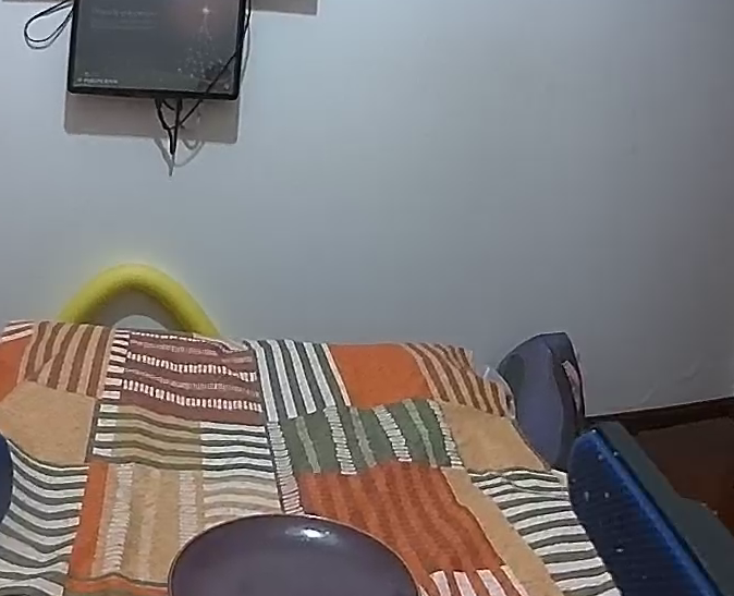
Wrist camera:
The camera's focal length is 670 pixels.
How far is the striped patchwork cloth at (182, 472) from where the picture was taken?
0.67 meters

Looking at this photo, what's the depth of the spot at (353, 63)?
1.57 meters

From where this photo was taken, how far away is the spot at (24, 0)?
1.30 meters

What is the distance between the camera and the spot at (368, 170)?
1.66 meters

I need the actual distance from the striped patchwork cloth at (182, 472) to the spot at (407, 159), not the on-screen one.
1.18 meters

Estimate the camera's range to the spot at (407, 159).
1.68 meters

How far does the camera sit from the spot at (0, 106)?
1.36 meters

By how much does the camera's distance to the spot at (281, 33) exceed its distance to the spot at (648, 549)?
1.41 meters

